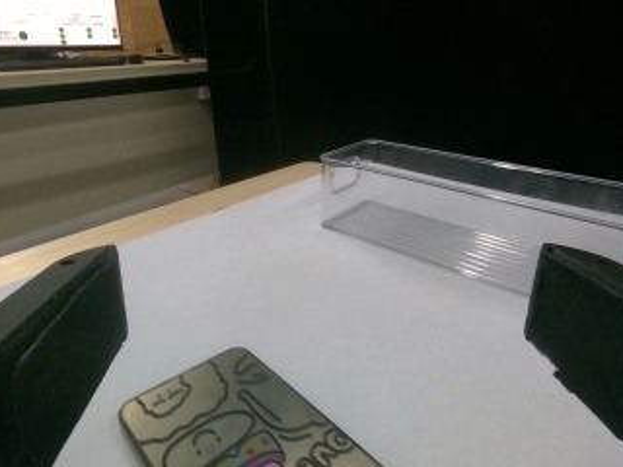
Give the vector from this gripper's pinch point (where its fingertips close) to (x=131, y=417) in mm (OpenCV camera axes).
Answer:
(-90, 83, 86)

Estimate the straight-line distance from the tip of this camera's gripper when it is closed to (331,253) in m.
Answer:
0.272

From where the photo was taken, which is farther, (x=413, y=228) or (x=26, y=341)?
(x=413, y=228)

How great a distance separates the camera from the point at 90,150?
1.406 meters

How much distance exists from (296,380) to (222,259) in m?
0.154

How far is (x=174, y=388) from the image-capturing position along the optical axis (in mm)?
218

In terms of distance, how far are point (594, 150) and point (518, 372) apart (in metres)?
0.688

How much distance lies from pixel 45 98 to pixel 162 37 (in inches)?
47.85

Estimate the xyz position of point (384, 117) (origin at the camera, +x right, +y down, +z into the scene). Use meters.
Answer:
(0.194, -0.312, 1.153)

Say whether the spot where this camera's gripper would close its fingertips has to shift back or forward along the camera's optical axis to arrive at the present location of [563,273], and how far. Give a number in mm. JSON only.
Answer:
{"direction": "back", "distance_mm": 29}

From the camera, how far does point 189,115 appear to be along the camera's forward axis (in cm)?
168.0

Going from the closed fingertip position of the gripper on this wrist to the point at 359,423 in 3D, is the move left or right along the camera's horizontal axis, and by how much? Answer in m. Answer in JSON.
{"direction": "right", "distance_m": 0.023}

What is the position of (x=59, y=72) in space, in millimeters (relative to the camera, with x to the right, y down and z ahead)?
(-699, -446, 1117)

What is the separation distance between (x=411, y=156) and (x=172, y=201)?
144.7 centimetres

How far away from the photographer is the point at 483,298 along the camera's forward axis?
1.087ft

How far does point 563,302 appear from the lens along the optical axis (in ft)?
0.277

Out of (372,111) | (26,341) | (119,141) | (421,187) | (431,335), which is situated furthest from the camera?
(119,141)

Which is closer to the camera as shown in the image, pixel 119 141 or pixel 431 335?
pixel 431 335

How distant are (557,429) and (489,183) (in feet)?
0.777

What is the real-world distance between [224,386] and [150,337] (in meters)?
0.078

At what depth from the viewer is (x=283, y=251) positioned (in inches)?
15.10

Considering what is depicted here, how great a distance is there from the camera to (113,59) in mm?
1534

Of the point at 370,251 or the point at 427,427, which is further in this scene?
the point at 370,251

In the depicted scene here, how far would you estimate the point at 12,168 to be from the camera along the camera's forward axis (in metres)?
1.235

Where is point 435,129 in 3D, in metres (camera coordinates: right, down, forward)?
(0.294, -0.250, 1.038)

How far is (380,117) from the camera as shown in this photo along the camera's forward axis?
3.809ft

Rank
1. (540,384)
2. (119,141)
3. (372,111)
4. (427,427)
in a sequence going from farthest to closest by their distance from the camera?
1. (119,141)
2. (372,111)
3. (540,384)
4. (427,427)
